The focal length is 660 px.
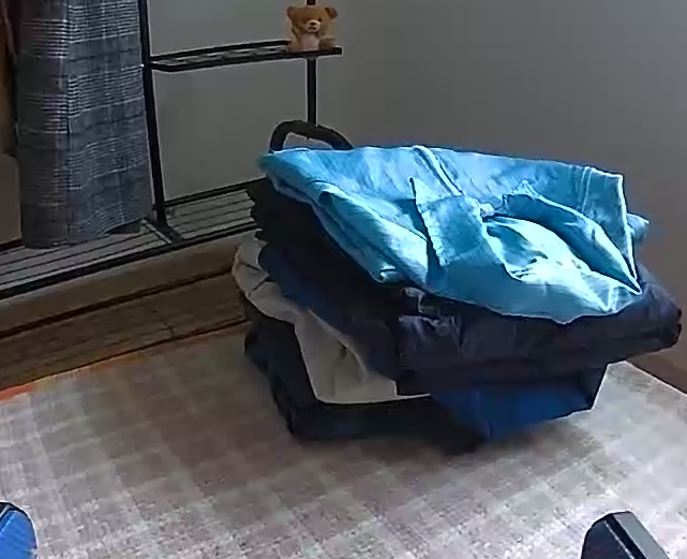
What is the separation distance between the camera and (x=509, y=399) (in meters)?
0.498

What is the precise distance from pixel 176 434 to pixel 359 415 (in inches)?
6.14

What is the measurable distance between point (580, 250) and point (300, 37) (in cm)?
88.2

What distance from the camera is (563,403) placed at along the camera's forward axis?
1.703 ft

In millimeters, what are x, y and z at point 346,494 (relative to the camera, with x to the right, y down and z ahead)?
(3, 158, 473)

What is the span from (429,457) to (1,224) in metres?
1.057

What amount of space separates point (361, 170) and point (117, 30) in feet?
1.824

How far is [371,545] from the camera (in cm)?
42.7

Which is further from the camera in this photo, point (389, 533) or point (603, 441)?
point (603, 441)

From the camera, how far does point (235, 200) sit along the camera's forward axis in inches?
55.45

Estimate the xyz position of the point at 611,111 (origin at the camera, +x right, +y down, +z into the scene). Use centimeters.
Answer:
(51.8, -32.9, 117.6)

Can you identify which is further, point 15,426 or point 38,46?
point 38,46

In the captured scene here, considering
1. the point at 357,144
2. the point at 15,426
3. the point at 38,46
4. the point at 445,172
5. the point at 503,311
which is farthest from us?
the point at 357,144

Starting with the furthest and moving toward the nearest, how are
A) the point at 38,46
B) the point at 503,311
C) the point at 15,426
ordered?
the point at 38,46 > the point at 15,426 > the point at 503,311

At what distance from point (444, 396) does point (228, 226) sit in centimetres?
84.5

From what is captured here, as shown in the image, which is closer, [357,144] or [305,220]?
[305,220]

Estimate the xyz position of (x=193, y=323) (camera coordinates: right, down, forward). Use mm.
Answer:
(-306, 88, 1327)

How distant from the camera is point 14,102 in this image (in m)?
0.898

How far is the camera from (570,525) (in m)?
0.443

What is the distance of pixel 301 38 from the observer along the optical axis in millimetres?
1232

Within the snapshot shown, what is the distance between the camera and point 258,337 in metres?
0.613

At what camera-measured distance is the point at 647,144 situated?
3.696 feet

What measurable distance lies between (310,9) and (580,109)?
570 mm
